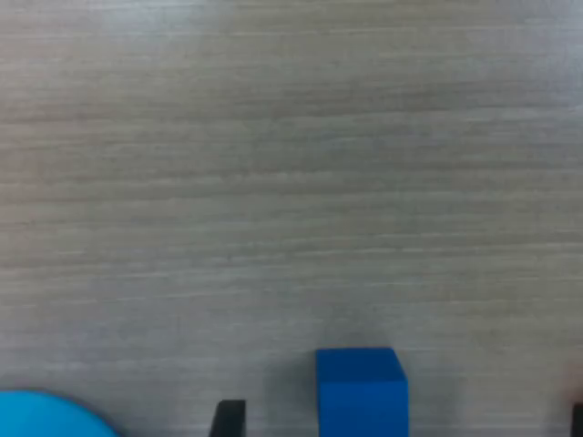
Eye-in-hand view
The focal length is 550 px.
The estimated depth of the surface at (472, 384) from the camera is 0.185 m.
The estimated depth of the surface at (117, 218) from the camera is 0.176 m.
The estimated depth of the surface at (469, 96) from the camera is 0.166 m.
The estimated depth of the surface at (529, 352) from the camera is 0.183 m.
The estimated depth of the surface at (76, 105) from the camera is 0.169 m.
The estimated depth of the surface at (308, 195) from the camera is 0.173 m.
